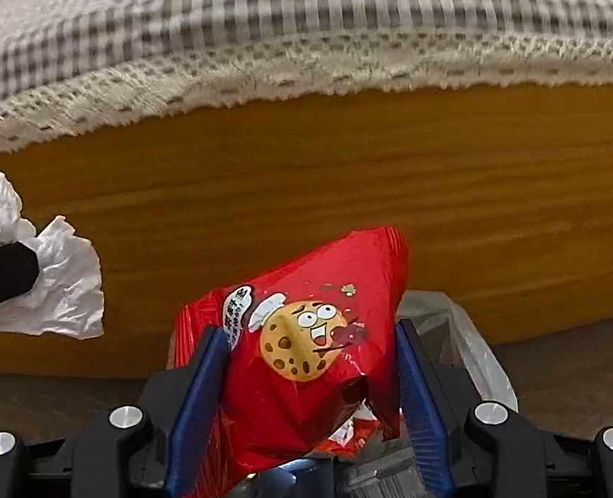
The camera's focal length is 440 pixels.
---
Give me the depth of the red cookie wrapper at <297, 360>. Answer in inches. around 4.1in
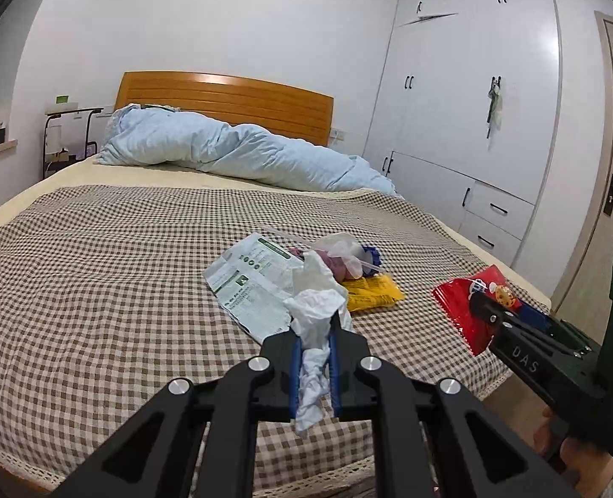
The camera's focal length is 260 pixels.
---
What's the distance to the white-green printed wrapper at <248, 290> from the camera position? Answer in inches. around 12.7in
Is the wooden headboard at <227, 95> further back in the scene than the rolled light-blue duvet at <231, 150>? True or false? true
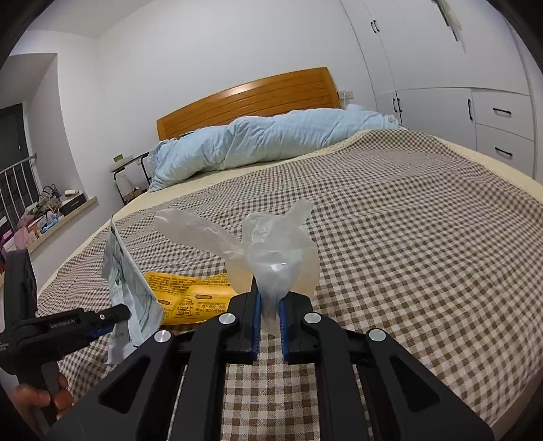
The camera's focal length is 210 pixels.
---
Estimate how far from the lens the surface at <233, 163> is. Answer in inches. around 37.8in
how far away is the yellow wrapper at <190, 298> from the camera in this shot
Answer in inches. around 8.0in
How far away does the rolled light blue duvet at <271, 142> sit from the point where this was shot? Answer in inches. around 32.2in
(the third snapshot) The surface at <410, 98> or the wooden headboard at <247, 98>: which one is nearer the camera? the surface at <410, 98>
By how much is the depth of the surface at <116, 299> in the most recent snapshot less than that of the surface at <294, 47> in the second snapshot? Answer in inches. 59.0in
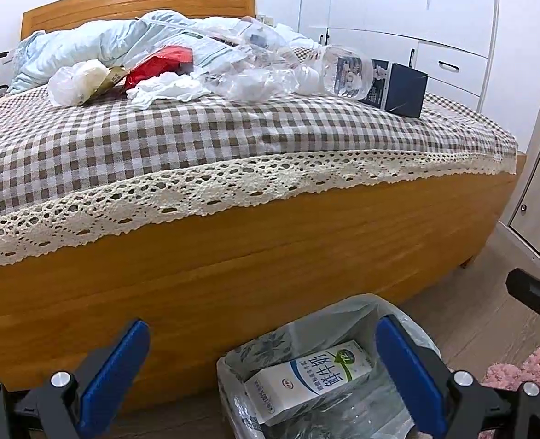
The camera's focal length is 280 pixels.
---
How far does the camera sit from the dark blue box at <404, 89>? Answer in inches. around 10.6in
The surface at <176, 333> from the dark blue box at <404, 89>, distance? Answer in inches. around 14.2in
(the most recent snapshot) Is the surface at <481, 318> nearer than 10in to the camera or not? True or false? false
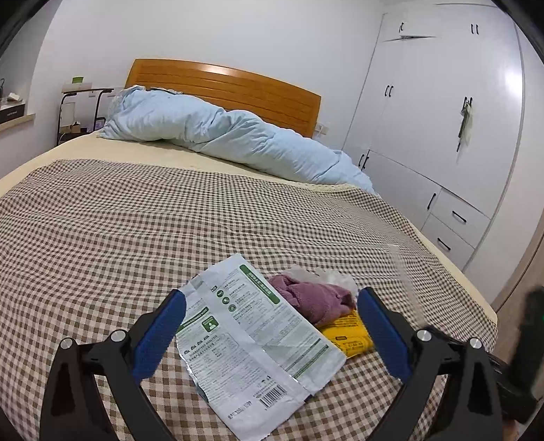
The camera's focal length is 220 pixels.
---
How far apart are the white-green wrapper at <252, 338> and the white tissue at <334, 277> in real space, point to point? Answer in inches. around 6.9in
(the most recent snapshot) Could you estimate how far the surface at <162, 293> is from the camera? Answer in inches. around 8.9in
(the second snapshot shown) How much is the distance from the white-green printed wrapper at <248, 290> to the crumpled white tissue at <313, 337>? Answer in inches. around 9.2in
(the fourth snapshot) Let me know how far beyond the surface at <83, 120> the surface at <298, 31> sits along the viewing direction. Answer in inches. around 73.9in
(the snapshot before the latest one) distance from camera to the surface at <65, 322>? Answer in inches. around 7.2in
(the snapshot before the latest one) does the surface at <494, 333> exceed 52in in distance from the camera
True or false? false
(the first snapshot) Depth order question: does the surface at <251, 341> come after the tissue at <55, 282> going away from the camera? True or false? false
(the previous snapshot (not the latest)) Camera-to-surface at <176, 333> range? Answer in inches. around 10.1in
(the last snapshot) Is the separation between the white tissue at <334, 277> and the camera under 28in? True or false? true
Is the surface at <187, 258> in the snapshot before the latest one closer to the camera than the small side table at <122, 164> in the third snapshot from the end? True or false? true
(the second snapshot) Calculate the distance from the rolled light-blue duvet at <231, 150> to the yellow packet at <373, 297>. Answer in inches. around 33.9in
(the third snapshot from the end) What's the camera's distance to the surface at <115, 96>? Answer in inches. around 60.7in
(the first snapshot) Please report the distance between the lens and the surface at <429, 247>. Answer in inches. around 13.2in
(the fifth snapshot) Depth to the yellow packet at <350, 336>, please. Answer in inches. around 8.8in
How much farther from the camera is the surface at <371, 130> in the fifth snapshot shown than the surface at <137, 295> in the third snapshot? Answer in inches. 62.3in
